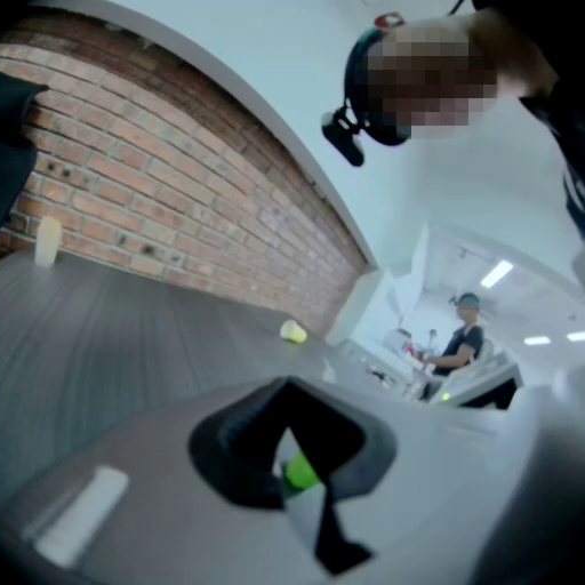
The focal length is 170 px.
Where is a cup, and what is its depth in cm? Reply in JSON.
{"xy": [291, 331], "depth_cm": 61.4}
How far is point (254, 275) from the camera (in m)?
0.762
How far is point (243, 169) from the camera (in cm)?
53.0
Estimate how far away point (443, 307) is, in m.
4.426
